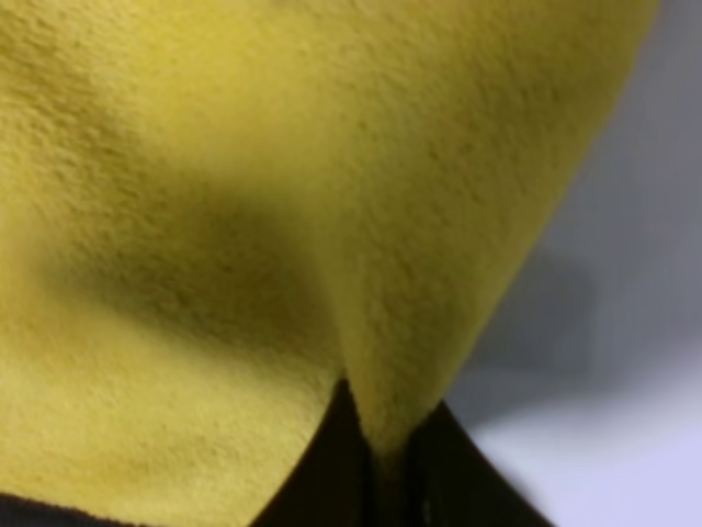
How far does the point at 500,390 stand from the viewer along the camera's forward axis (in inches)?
4.92

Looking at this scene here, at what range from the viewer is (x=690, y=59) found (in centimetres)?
10.2

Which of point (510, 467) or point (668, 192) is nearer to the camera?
point (668, 192)

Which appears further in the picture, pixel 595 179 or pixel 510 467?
pixel 510 467

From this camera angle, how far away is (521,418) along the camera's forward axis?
127 millimetres

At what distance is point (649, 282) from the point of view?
0.378 feet

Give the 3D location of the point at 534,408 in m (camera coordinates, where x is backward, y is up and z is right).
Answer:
(-0.126, -0.028, 0.035)

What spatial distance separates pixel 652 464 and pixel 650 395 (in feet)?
0.050

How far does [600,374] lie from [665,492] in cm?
2.9

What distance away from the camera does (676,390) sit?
12.2 centimetres

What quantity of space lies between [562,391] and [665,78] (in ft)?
0.186

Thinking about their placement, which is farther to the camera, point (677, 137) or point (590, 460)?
point (590, 460)

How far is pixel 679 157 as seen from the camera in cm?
10.7

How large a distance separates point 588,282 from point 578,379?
19 millimetres

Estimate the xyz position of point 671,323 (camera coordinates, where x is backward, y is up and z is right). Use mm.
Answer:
(-117, -11, 56)

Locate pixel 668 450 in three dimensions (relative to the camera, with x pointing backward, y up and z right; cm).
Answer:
(-12.6, -3.6, 6.0)

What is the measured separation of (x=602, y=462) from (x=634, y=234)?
4.6 centimetres

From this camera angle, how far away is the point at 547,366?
4.82 inches

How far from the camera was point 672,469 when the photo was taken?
0.128 m

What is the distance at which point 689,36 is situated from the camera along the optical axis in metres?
0.101
